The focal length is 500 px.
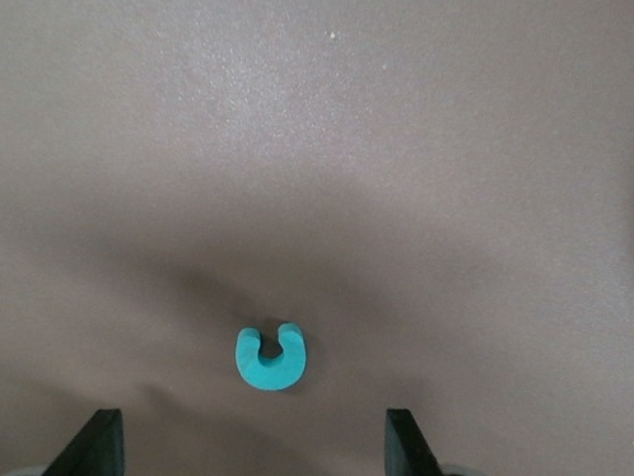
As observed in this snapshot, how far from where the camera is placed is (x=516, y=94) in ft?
0.559

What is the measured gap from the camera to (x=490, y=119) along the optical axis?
171 mm

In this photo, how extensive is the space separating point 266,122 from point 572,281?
12.3 cm

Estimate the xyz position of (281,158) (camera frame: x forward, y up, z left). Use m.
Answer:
(0.167, 0.027, 0.012)

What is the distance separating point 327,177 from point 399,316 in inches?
2.20

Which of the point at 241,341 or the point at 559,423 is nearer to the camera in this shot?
the point at 241,341

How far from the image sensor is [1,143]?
0.158 metres

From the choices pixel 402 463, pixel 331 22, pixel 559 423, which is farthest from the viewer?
pixel 559 423

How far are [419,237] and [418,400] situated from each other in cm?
6.1

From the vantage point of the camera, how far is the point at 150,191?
16.5 centimetres

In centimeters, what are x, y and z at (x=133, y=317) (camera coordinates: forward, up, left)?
(17.0, -2.8, 6.5)

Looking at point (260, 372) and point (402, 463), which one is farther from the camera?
point (260, 372)

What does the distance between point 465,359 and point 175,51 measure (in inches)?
5.82

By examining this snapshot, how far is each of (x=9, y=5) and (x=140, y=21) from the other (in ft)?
0.139

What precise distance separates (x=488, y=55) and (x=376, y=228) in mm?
69

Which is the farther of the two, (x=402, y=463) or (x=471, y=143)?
(x=471, y=143)

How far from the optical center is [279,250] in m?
0.171

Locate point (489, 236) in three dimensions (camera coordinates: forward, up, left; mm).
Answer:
(177, 1, -60)

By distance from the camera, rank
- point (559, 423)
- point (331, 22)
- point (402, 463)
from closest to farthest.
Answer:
point (402, 463) → point (331, 22) → point (559, 423)

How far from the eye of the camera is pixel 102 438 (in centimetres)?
13.2

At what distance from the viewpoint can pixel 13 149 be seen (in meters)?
0.159

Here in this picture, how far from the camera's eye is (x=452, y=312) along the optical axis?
0.591 ft

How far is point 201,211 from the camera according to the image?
6.58 inches
